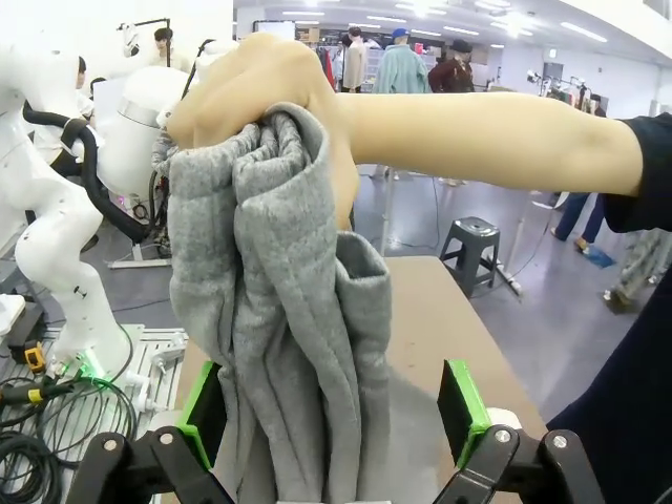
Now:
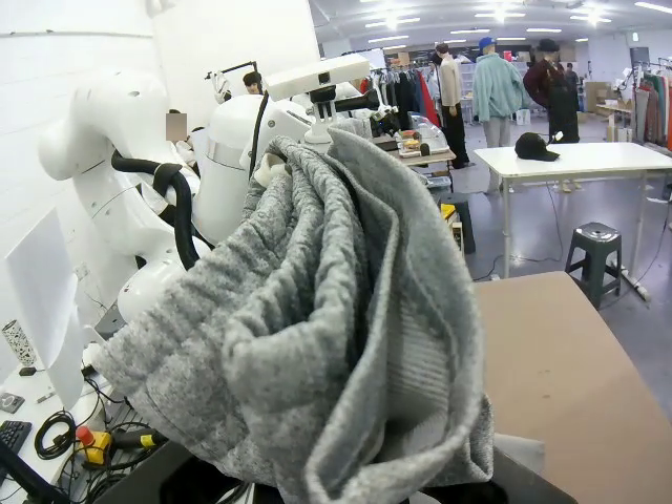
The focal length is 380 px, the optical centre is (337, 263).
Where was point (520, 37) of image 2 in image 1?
[435, 32]
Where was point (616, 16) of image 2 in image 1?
[539, 31]
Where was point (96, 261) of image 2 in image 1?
out of view
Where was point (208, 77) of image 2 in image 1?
[120, 28]
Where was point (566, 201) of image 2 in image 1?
[450, 194]
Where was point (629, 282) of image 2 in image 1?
[503, 277]
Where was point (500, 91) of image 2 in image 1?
[403, 82]
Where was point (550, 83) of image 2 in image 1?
[455, 81]
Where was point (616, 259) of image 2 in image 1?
[493, 254]
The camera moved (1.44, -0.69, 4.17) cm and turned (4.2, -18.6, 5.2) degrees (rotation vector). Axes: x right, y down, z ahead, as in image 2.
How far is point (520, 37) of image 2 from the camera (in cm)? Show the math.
Match in image 1: (435, 32)
Lens distortion: too large to triangulate
Depth ≈ 511.3 cm
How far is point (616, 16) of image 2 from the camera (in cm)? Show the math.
Match in image 1: (539, 31)
Lens distortion: too large to triangulate
Depth ≈ 429.9 cm
